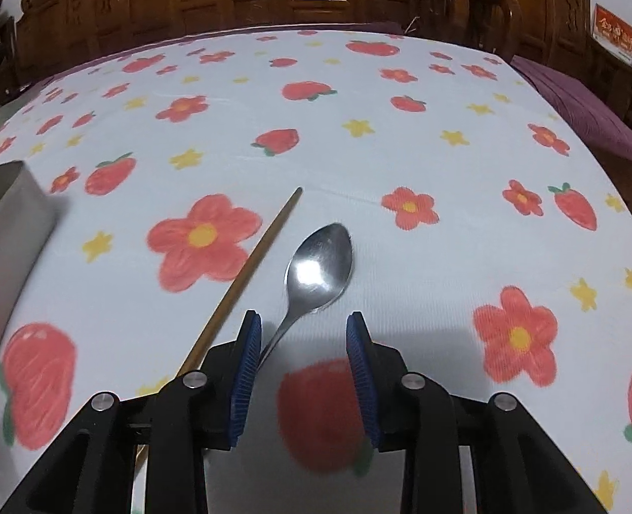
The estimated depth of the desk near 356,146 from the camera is 218 mm.
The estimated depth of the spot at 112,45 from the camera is 930 mm.
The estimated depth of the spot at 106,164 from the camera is 219 mm.
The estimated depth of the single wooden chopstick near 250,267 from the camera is 156 mm.
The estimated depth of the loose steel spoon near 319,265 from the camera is 137 mm.
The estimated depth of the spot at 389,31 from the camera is 794 mm.
